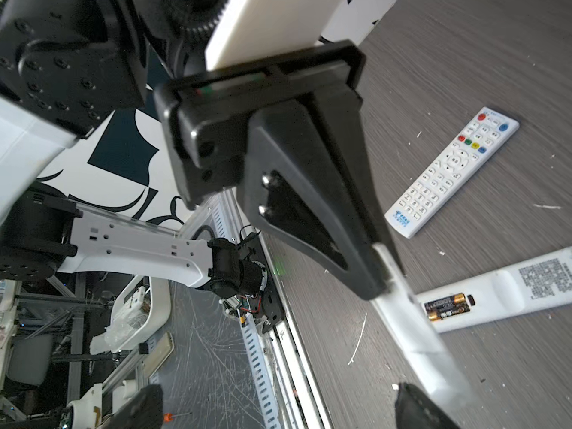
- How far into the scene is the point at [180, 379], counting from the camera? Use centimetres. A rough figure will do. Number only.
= 67
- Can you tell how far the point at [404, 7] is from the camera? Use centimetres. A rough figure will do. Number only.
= 55
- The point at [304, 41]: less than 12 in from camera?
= yes
